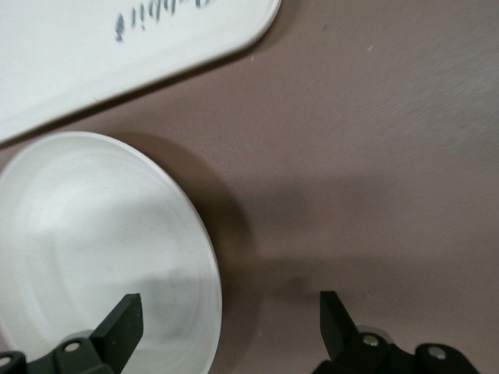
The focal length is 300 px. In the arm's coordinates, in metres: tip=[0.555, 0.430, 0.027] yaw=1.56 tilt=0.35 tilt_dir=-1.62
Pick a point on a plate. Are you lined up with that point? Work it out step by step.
Plate: pixel (99, 227)
Going straight down, the gripper lands at: (250, 276)
Error right in the picture ≈ -0.118 m
Error up in the picture ≈ 0.025 m
Picture right, in the arm's axes = (cos(yaw), sin(yaw)) = (cos(1.56), sin(1.56)) = (0.011, 1.000)
Picture up, in the arm's axes = (-sin(yaw), cos(yaw)) = (-1.000, 0.011)
Move = error right × picture right + error up × picture up = -0.118 × (0.011, 1.000) + 0.025 × (-1.000, 0.011) = (-0.026, -0.118) m
Goal = tip + move = (0.555, 0.430) + (-0.026, -0.118) = (0.529, 0.312) m
Distance to move = √((-0.026)² + (-0.118)²) = 0.121 m
Lined up (within 0.02 m)? 0.121 ≥ 0.02, so no
